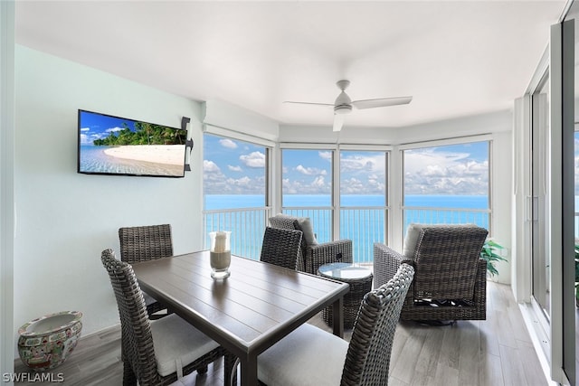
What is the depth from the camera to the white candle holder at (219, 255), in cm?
161.4
